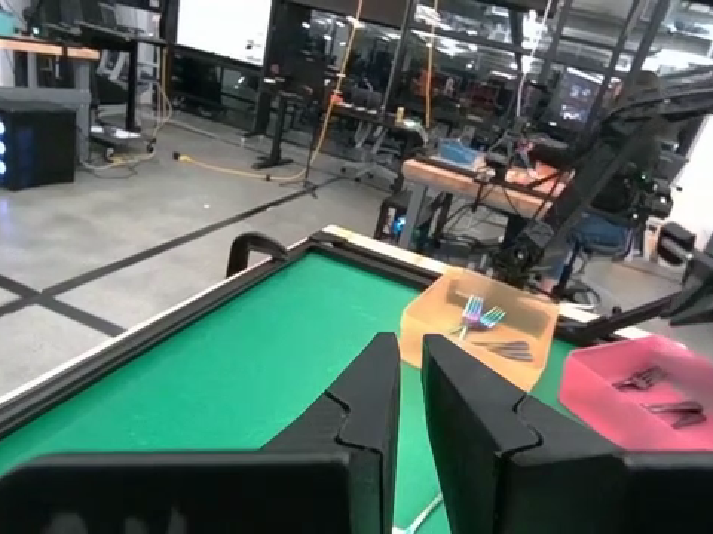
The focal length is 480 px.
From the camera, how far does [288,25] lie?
4.626 meters

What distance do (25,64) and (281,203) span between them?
1919 millimetres

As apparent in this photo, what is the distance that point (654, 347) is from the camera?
728mm

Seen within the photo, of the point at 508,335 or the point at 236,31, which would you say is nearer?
the point at 508,335

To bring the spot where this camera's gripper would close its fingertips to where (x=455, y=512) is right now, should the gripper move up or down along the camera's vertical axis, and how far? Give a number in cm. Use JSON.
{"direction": "down", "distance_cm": 2.1}

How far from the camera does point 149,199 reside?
326.3 cm

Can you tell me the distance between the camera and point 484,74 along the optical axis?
12.926ft

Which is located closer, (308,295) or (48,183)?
(308,295)

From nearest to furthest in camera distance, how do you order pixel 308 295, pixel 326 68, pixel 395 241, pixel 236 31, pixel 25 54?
pixel 308 295, pixel 395 241, pixel 25 54, pixel 326 68, pixel 236 31

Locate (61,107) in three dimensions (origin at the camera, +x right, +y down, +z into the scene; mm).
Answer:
(-1836, -995, 3019)

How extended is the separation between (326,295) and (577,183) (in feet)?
1.384

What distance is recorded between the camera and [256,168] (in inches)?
179.15

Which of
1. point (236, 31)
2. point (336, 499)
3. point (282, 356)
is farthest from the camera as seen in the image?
point (236, 31)

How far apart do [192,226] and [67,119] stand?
1022 millimetres

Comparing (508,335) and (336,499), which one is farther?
(508,335)

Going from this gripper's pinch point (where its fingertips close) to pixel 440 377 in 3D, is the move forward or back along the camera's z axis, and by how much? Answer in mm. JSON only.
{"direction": "back", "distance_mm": 25}

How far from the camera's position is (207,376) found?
52.1 centimetres

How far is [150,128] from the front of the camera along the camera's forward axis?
476.7 centimetres

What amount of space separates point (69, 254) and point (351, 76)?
2.689 meters

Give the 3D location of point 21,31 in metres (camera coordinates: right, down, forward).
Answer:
(-2.081, -1.464, 3.016)

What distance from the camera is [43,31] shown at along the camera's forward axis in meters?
3.255

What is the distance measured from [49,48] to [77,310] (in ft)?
6.353

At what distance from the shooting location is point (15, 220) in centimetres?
256.9

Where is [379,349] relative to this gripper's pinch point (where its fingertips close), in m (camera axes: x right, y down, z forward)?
(-0.008, -0.004, -0.014)

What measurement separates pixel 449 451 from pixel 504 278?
0.774 m

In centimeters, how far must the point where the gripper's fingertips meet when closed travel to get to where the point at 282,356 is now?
49.3

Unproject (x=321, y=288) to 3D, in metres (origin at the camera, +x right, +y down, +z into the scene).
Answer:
(-0.056, 0.035, 0.781)
